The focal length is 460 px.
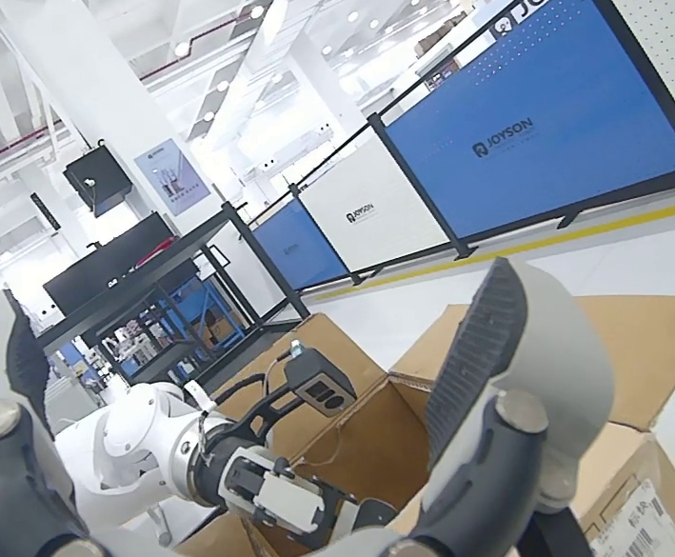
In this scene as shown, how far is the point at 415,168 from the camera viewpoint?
3027 millimetres

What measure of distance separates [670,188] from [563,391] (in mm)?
2588

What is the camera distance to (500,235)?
3131 millimetres

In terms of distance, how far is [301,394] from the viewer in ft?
1.243

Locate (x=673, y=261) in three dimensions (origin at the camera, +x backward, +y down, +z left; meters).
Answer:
(-1.859, -0.056, -1.225)

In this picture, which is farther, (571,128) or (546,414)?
(571,128)

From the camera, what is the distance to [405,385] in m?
0.539

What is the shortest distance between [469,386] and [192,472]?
0.331 metres

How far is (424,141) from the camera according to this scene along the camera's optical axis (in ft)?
9.367

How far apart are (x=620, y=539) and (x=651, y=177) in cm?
236.3

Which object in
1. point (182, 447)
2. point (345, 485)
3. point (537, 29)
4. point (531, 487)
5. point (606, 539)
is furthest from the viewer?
point (537, 29)

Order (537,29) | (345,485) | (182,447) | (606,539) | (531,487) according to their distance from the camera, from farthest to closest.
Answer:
1. (537,29)
2. (345,485)
3. (182,447)
4. (606,539)
5. (531,487)

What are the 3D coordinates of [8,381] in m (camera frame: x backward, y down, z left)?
(-0.078, 0.020, 0.061)

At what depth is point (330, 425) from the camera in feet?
1.753

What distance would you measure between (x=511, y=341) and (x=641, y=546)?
289mm

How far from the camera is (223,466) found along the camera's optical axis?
34.7 centimetres

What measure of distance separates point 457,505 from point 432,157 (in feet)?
9.753

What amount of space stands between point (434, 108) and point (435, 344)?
2401mm

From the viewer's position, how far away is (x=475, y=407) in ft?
0.275

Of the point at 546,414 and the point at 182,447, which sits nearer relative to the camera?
the point at 546,414

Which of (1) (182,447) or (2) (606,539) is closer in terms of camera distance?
(2) (606,539)

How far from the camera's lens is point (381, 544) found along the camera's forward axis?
0.223 ft

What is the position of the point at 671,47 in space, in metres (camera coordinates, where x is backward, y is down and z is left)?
(-1.849, -0.880, -1.288)
